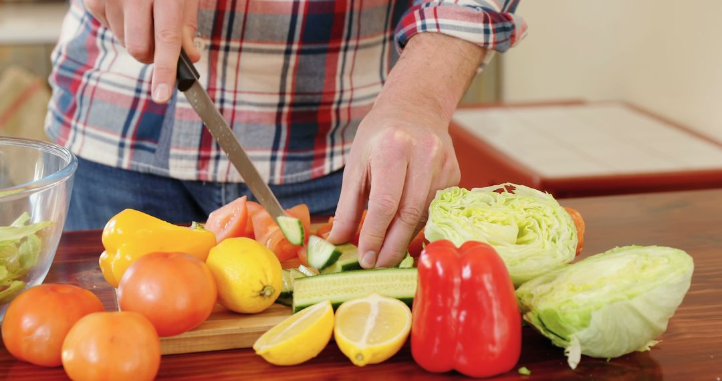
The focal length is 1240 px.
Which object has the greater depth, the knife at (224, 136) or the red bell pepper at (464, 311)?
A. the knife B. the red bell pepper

A

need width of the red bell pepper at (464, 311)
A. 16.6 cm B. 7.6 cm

B

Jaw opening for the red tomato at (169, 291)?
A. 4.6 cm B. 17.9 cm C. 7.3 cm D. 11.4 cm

C

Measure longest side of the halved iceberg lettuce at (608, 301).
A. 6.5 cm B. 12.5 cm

B

